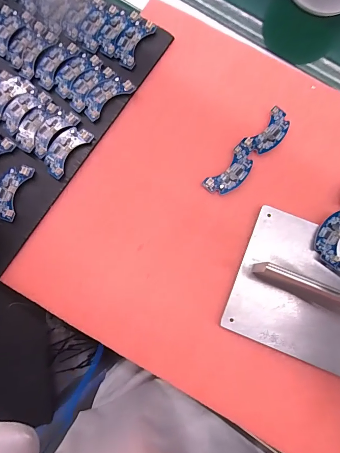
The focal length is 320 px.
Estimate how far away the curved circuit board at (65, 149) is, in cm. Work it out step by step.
Edge pixels: (85, 130), (49, 173)
True span: about 6.6 cm
Span in the image = sqrt((85 - 49)^2 + (173 - 130)^2) = 56 px
Depth = focal length * true span / span in the image = 320 * 6.6 / 56 = 37.7 cm
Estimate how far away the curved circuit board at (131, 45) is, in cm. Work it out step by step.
Edge pixels: (146, 20), (120, 64)
True span: about 6.3 cm
Span in the image = sqrt((146 - 120)^2 + (64 - 20)^2) = 51 px
Depth = focal length * true span / span in the image = 320 * 6.3 / 51 = 39.5 cm
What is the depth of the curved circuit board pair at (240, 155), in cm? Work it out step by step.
Edge pixels: (285, 113), (210, 192)
True span: about 12.7 cm
Span in the image = sqrt((285 - 210)^2 + (192 - 113)^2) = 109 px
Depth = focal length * true span / span in the image = 320 * 12.7 / 109 = 37.3 cm
